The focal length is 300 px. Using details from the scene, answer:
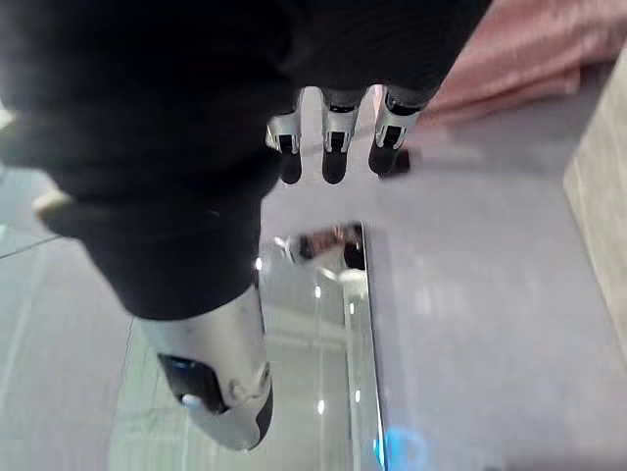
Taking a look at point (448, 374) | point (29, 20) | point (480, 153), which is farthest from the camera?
point (480, 153)

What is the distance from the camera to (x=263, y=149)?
0.065m

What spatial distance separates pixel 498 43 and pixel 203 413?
65.0 centimetres

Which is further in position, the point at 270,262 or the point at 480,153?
the point at 270,262

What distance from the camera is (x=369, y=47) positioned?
0.067m

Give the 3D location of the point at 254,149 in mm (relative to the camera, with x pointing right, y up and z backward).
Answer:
(-11, 21, -62)

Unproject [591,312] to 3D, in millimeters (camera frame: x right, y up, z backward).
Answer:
(361, -83, -365)

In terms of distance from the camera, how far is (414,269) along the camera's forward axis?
497mm

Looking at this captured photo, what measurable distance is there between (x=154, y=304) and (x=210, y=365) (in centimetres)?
2.0

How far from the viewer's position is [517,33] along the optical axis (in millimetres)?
454

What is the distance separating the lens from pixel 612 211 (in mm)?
301

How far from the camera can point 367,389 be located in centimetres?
46.6

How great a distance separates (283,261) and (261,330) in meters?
0.555

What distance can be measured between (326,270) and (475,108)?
384 millimetres

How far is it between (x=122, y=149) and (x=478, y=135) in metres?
0.609

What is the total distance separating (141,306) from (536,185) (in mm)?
557

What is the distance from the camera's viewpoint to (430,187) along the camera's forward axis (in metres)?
0.532

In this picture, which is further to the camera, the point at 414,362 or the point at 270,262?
the point at 270,262

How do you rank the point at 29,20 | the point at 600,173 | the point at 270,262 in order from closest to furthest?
1. the point at 29,20
2. the point at 600,173
3. the point at 270,262

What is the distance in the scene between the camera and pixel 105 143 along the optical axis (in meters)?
0.043

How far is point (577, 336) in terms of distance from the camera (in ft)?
1.200

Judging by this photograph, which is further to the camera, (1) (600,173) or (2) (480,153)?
(2) (480,153)

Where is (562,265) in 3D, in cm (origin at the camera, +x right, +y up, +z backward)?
(35.1, -2.5, -39.7)
